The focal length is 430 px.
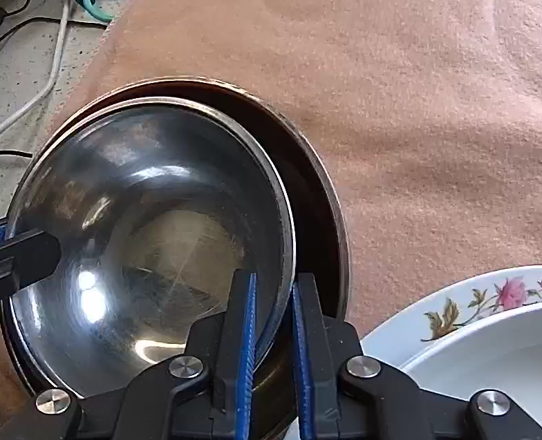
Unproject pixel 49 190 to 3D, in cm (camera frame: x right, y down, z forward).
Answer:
(-8.7, -1.0, 15.2)

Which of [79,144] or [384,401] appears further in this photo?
[79,144]

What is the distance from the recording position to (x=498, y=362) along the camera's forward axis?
0.134m

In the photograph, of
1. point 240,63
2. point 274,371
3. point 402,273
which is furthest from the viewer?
point 240,63

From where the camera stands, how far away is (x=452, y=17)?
202 millimetres

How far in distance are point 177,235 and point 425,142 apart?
0.121m

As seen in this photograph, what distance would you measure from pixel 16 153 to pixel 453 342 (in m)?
0.321

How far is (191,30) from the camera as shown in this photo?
0.794 feet

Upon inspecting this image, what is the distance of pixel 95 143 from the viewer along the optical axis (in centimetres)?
15.2

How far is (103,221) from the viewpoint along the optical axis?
0.168 m

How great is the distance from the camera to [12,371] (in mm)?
231

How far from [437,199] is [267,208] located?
9.1 cm

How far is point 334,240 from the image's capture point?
0.125 m

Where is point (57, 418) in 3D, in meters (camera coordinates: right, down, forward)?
(-0.038, 0.037, 0.064)

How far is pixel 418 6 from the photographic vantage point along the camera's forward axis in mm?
208

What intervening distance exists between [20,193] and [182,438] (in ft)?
0.396

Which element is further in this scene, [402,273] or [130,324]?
[402,273]

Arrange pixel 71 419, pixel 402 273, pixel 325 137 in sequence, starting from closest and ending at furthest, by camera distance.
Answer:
pixel 71 419 → pixel 402 273 → pixel 325 137

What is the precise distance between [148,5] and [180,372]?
0.822ft

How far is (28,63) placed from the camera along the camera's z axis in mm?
330

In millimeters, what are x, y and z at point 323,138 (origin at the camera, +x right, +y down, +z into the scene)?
(26, -40, 206)

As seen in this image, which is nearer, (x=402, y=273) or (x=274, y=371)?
(x=274, y=371)

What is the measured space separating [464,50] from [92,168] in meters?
0.191
